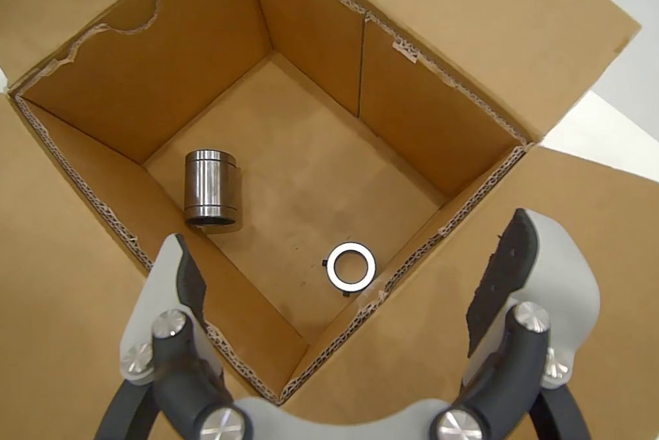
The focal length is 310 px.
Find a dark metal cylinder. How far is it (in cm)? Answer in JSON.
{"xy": [210, 187], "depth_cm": 31.2}
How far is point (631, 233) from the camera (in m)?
0.143
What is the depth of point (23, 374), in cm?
16.5
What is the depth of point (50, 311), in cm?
17.5
